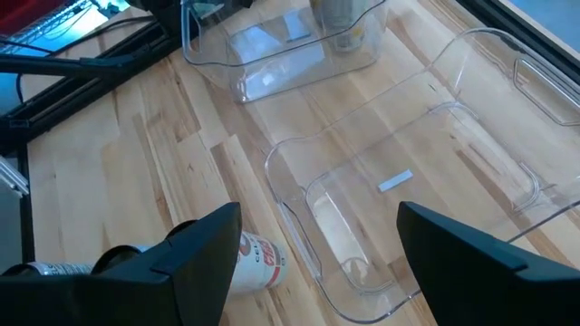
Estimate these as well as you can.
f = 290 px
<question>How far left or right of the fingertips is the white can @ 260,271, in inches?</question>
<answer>1.6 inches to the left</answer>
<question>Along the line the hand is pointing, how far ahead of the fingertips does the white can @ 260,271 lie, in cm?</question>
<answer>11.6 centimeters</answer>
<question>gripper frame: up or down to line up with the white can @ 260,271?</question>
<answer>down</answer>
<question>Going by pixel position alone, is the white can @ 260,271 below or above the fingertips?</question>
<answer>below</answer>
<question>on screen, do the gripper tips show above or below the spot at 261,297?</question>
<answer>above</answer>
